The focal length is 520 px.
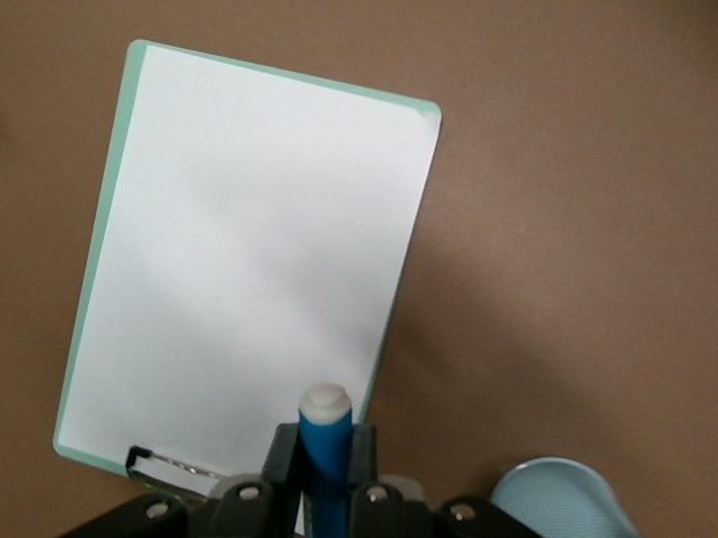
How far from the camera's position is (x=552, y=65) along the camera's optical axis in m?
0.320

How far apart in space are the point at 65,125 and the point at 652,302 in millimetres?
417

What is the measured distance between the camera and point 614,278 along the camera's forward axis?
32.2 centimetres

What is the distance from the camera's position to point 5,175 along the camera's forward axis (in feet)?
1.244

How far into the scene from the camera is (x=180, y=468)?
0.369 m

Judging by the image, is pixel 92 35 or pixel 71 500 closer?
pixel 92 35

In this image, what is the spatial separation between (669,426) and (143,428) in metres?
0.358

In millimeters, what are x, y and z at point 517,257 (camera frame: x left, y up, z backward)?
(-102, 7, -330)

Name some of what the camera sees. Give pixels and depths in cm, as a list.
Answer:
- blue marker (325, 476): 14.8 cm
- pale blue cup (573, 514): 27.0 cm

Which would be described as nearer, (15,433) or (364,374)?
(364,374)

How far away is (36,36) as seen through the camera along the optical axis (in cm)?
36.8

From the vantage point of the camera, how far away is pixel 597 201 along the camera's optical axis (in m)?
0.321

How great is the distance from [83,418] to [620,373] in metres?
0.378

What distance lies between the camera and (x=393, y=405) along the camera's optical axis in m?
0.349

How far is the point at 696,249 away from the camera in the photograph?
31.4 centimetres

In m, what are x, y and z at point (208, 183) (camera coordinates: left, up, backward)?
(0.103, 0.059, -0.355)

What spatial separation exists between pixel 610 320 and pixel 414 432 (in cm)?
14.6

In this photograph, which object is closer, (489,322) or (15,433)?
(489,322)
